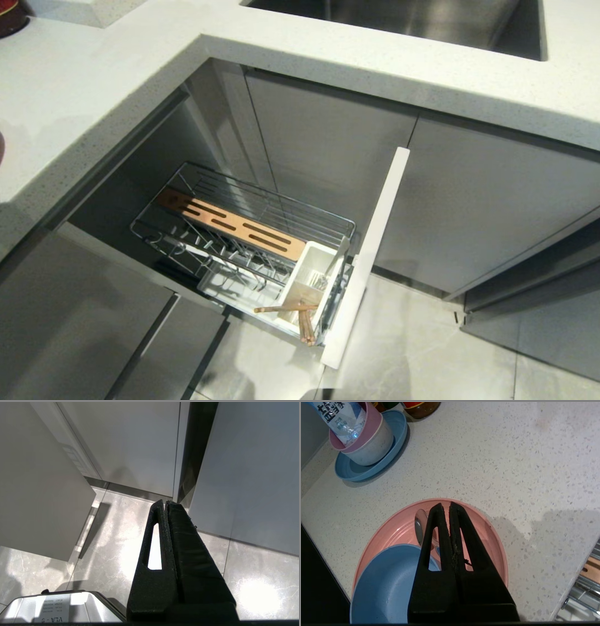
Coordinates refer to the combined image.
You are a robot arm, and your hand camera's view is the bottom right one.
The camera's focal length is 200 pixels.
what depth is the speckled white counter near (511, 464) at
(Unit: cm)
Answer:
29.8
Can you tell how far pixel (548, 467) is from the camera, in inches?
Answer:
10.7
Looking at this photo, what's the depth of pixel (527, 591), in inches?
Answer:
8.4
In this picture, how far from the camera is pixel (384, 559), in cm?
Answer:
23.5
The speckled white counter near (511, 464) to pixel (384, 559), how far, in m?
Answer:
0.216
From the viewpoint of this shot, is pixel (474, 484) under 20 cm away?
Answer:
no
